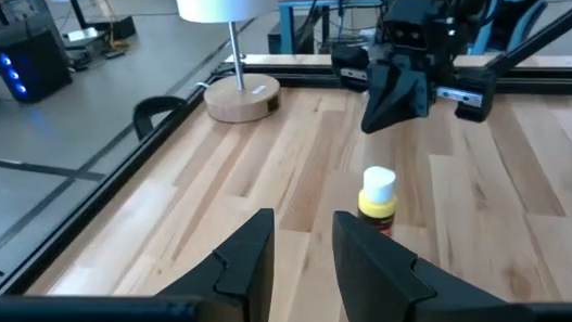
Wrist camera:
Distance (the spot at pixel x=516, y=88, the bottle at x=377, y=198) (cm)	45.8
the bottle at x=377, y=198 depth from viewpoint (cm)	31.1
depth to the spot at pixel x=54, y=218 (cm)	172.5
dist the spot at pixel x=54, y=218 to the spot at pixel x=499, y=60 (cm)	195.8
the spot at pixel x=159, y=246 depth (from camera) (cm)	39.0
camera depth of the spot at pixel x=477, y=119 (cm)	37.3
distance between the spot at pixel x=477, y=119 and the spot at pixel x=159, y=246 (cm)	37.0
